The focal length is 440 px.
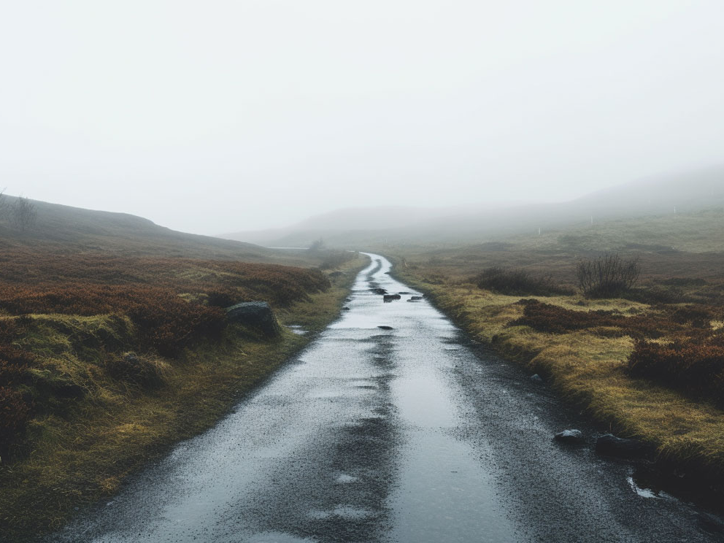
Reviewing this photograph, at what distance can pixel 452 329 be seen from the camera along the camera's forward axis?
79.9 ft

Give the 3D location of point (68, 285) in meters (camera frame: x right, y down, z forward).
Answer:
(-14.08, 0.70, 21.52)

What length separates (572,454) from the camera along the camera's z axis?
918 centimetres

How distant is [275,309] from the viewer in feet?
92.3

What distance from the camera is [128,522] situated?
6907 mm

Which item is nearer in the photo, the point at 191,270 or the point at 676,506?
the point at 676,506

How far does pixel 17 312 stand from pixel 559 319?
21.7 metres

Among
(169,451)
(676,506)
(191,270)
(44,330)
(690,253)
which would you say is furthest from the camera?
(690,253)

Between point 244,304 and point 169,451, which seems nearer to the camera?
point 169,451

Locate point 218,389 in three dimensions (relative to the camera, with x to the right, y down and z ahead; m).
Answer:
(-4.47, 3.69, 13.85)

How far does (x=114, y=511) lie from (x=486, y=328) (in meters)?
18.8

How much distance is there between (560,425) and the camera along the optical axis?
1085cm

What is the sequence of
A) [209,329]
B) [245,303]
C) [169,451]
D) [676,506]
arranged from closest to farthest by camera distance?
[676,506] < [169,451] < [209,329] < [245,303]

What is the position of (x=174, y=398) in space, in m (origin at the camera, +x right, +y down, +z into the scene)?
(-5.35, 3.64, 12.74)

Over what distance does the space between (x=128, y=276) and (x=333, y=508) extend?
87.8ft

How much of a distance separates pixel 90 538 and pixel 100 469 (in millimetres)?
2357

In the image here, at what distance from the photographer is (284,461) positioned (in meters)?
8.94

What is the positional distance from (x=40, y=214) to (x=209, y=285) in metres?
72.3

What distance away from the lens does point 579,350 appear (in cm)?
1650

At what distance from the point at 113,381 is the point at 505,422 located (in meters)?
10.6

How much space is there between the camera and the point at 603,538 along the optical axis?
631 centimetres

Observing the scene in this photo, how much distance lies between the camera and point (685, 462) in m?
8.38

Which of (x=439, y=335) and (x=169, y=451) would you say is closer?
(x=169, y=451)
